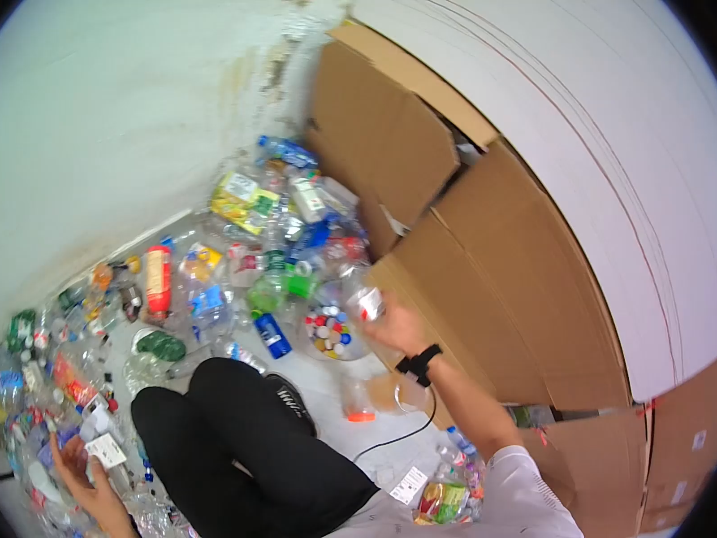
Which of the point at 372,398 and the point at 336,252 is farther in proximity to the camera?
the point at 372,398

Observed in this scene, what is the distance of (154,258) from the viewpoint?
25.64 inches

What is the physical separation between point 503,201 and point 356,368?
0.689 meters

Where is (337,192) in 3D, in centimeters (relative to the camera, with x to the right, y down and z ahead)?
(-6.5, -23.5, 82.7)

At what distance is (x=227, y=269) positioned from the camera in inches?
31.01

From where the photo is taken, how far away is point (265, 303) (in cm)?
80.2

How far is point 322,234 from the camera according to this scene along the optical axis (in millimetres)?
836

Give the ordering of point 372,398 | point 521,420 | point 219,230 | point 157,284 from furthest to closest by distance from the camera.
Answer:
point 521,420, point 372,398, point 219,230, point 157,284

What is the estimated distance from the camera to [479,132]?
0.413 metres

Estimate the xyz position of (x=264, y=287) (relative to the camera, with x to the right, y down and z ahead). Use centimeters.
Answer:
(-27.6, 5.5, 78.0)

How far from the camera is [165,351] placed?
0.632 meters

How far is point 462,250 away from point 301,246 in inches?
17.50

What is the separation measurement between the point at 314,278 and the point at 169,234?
0.561m

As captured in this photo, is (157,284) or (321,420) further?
(321,420)

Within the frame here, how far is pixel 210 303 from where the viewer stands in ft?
2.151

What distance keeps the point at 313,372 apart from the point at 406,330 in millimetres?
478

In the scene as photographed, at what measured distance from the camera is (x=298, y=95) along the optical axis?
2.201 ft

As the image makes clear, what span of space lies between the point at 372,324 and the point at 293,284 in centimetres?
30.7

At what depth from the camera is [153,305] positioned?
0.634 metres

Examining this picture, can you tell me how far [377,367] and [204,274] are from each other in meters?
0.641

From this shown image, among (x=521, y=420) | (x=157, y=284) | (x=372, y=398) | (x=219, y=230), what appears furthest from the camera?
(x=521, y=420)

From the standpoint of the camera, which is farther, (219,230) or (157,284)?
(219,230)

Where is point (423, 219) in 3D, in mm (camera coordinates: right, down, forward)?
(167, -126, 683)
